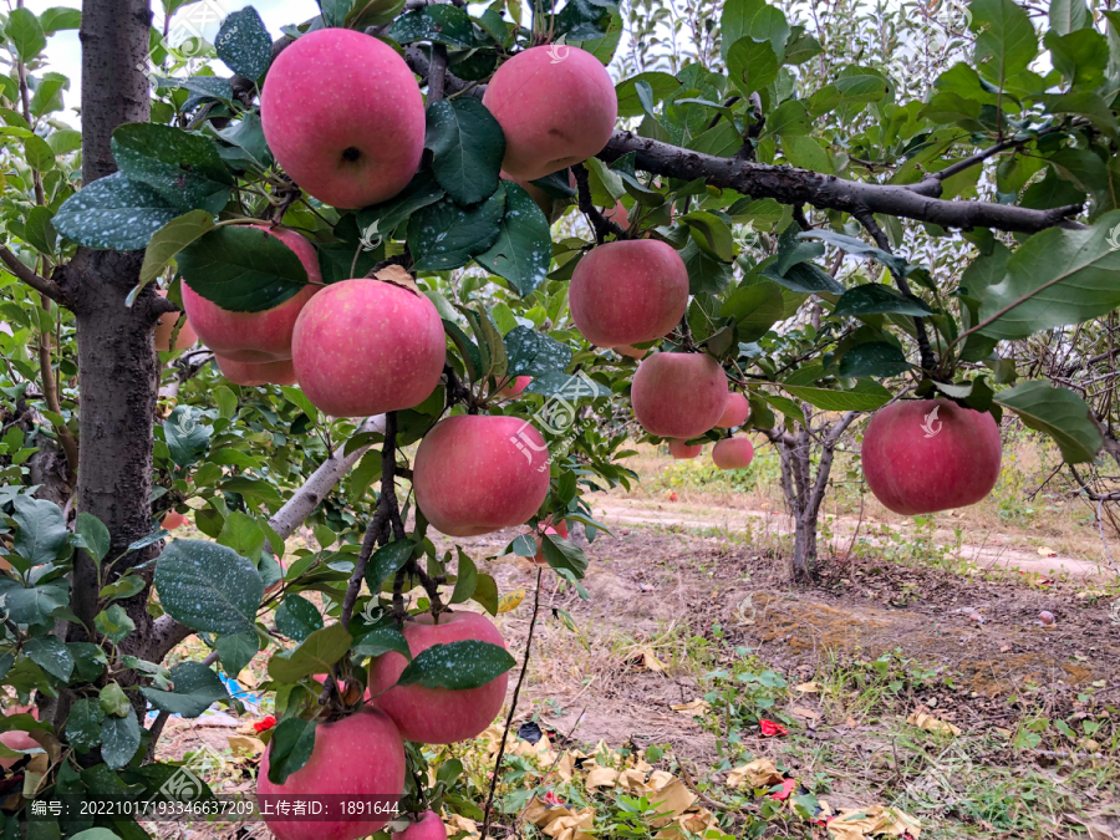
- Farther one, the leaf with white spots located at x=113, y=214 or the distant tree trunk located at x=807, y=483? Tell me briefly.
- The distant tree trunk is the more distant one.
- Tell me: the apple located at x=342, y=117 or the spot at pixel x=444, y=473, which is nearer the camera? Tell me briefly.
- The apple located at x=342, y=117.
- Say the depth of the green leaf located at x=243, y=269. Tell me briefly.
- That's 43.8 centimeters.
